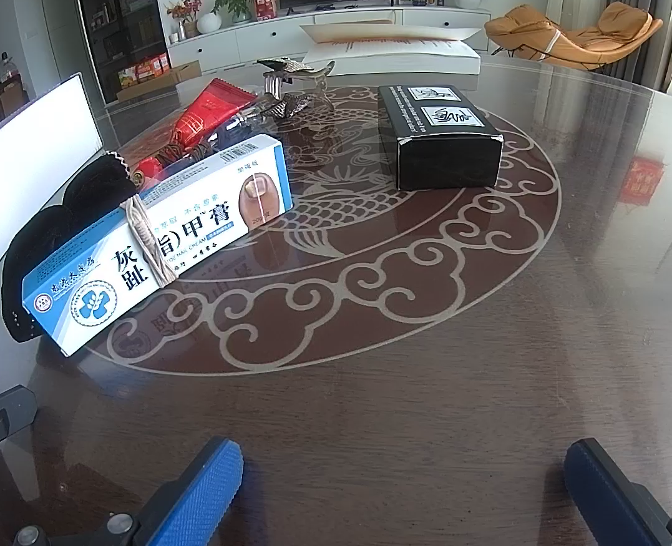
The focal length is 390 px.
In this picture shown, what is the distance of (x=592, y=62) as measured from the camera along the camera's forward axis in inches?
56.37

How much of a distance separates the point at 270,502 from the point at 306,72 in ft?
0.944

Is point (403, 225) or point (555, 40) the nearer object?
point (403, 225)

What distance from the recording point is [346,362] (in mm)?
133

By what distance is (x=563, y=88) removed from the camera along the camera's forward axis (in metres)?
0.358

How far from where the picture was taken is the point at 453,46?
1.343 feet

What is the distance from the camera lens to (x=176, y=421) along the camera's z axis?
125 mm

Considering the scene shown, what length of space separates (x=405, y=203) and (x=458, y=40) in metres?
0.397

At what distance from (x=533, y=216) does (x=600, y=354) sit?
8.8cm

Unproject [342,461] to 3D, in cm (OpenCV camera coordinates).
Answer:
(0.1, 5.7, 10.7)

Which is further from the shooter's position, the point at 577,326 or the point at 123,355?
the point at 123,355

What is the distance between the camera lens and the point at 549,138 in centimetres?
25.2

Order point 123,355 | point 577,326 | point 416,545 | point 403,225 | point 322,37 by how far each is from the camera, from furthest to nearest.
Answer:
point 322,37
point 403,225
point 123,355
point 577,326
point 416,545

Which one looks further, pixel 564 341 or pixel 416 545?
pixel 564 341

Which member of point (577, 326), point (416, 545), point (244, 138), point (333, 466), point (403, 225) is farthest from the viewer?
point (244, 138)

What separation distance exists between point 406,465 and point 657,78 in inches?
103.42

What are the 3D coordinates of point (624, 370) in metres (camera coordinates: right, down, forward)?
(0.108, 0.034, 0.111)

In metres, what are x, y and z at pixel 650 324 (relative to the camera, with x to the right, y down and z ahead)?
(0.134, 0.018, 0.123)

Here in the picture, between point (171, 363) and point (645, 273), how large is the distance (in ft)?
0.728

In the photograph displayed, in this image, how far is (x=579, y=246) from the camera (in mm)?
162

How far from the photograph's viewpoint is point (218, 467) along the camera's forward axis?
0.311ft

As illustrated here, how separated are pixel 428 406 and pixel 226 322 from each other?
0.088m

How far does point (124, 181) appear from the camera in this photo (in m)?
0.198
